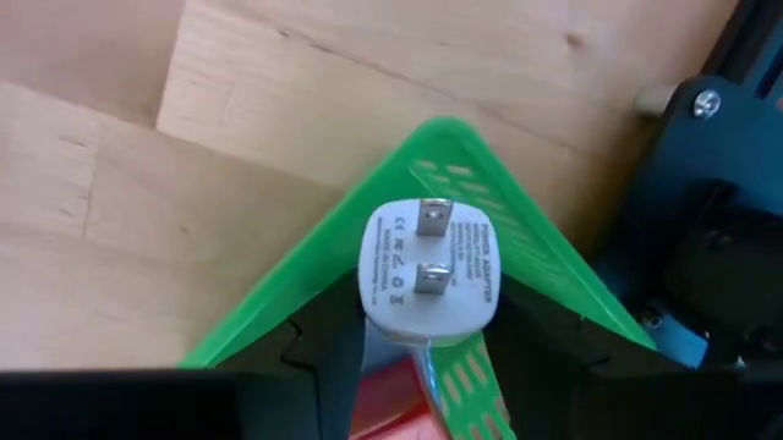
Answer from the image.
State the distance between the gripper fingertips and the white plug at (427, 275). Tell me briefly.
Around 29 mm, I'd say.
